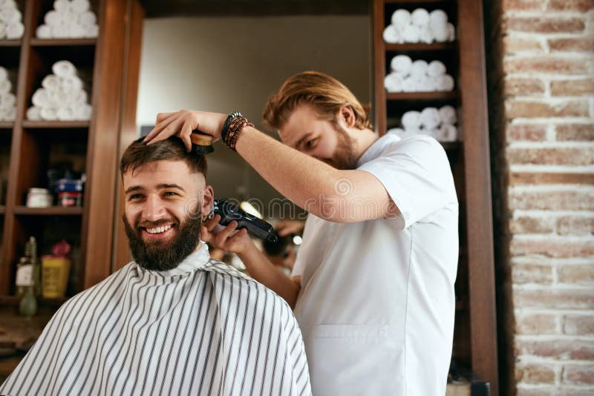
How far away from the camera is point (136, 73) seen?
2.74 meters

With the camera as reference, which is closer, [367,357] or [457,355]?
[367,357]

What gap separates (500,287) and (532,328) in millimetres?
239

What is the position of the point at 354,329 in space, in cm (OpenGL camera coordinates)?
(16, -37, -133)

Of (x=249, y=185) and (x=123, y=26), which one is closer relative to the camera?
(x=123, y=26)

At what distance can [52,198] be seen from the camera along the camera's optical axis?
8.30ft

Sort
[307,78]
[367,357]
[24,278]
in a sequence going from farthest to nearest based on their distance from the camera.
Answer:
1. [24,278]
2. [307,78]
3. [367,357]

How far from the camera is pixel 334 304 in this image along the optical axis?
1.38 metres

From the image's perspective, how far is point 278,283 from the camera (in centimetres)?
166

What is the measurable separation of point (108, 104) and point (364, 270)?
1.81 metres

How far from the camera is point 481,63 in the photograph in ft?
7.34

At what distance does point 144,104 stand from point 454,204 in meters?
2.80

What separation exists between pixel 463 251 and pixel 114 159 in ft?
6.12

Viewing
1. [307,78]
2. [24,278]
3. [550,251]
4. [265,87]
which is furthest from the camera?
[265,87]

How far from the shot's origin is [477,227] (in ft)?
7.00

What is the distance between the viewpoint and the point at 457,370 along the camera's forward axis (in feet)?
7.11

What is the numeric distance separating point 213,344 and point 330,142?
28.4 inches

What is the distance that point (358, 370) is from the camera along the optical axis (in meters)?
1.30

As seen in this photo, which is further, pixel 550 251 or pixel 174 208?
pixel 550 251

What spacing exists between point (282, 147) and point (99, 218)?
1603 mm

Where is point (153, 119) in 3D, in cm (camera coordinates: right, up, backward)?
(-115, 63, -375)

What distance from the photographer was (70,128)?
2.51 m

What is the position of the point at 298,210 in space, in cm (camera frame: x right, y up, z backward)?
(1, -7, -275)
